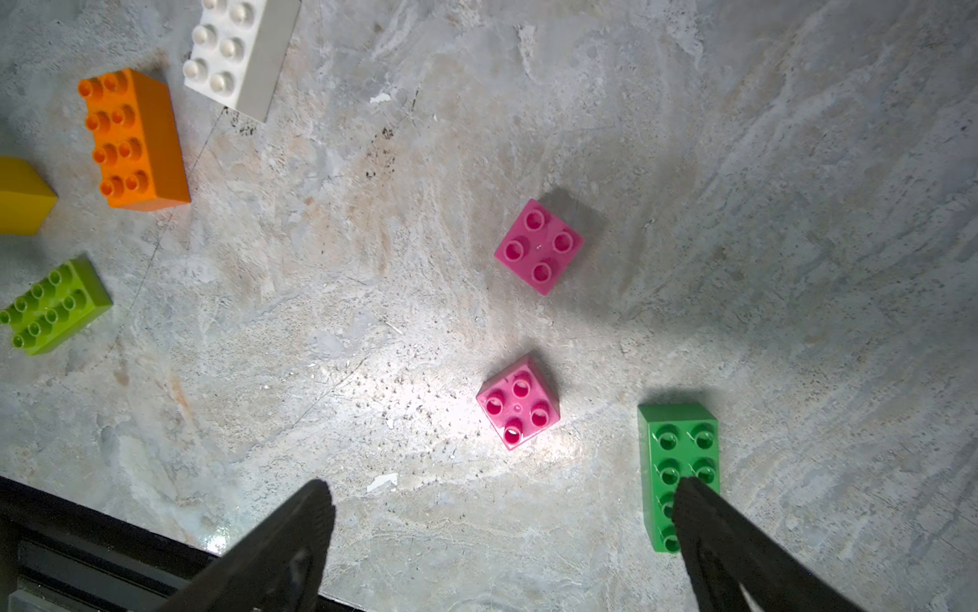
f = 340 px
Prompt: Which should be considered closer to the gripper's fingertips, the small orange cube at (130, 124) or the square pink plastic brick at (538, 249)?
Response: the square pink plastic brick

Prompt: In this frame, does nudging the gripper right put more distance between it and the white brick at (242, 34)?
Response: yep

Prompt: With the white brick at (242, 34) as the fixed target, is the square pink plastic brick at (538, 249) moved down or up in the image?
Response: up

